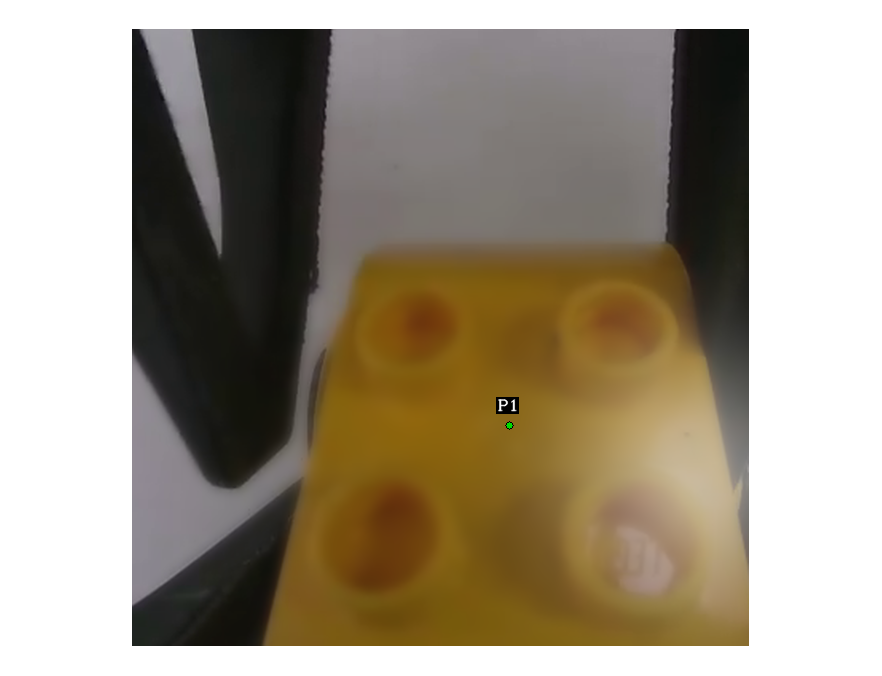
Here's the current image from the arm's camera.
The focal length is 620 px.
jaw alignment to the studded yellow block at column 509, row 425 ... Left 0.00 metres, then up 0.03 metres.
